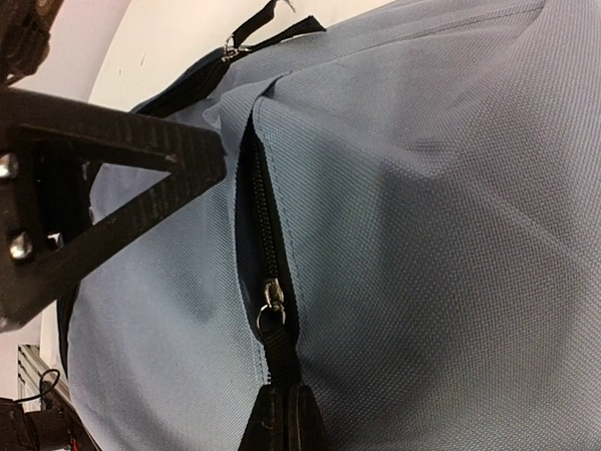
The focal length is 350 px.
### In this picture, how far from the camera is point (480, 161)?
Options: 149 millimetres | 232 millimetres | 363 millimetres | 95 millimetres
95 millimetres

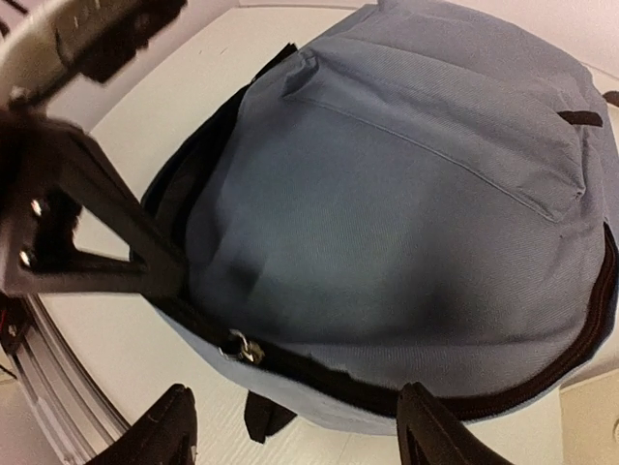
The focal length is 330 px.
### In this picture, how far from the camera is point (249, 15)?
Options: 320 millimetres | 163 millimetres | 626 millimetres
626 millimetres

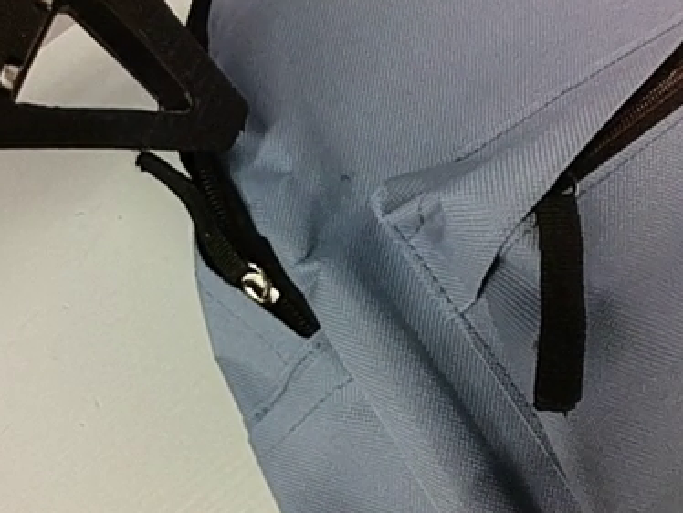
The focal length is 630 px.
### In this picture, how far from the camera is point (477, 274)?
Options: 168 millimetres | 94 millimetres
168 millimetres

